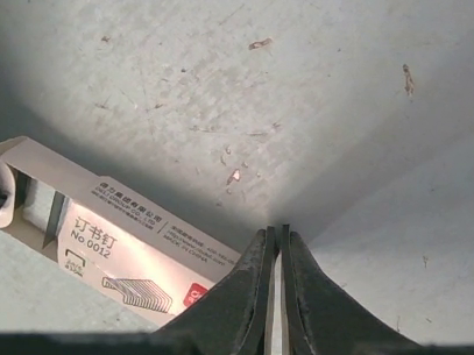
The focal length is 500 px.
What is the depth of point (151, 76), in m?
0.136
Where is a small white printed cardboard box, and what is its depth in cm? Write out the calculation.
Pixel: (121, 245)
Opposite edges: (68, 273), (122, 184)
Apparent size = √((122 − 68)² + (273 − 184)²) = 104 px
Actual size ≈ 3.1 cm
Distance = focal length × actual size / apparent size = 500 × 3.1 / 104 = 14.9 cm
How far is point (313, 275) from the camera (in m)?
0.103
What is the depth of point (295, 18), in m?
0.120
